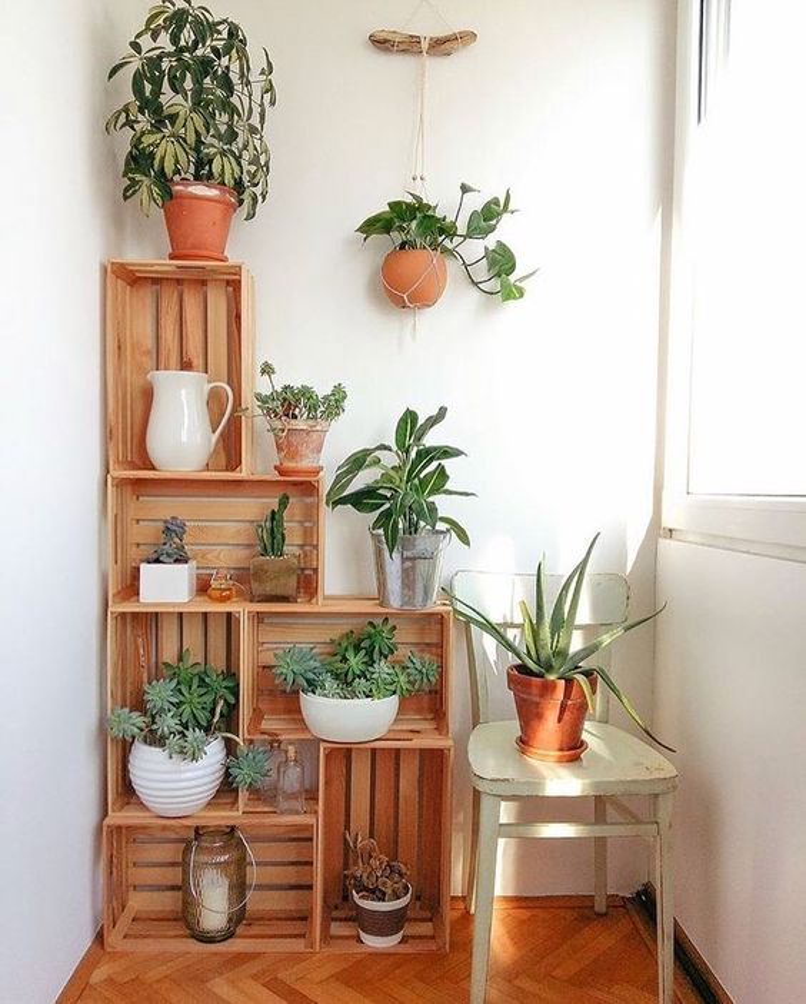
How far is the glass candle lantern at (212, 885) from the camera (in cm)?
182.0
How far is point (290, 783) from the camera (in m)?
1.840
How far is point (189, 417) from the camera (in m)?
1.798
